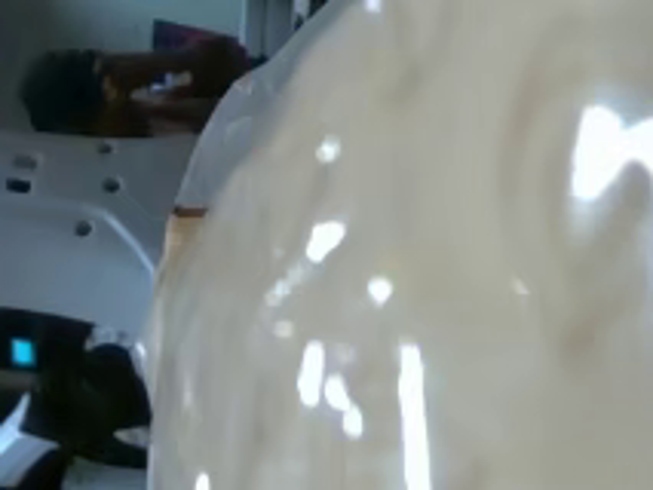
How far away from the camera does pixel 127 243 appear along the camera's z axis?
1.153 feet

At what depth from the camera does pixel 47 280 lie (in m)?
0.363

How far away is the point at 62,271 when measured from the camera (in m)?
0.360

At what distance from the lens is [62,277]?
36.2 cm
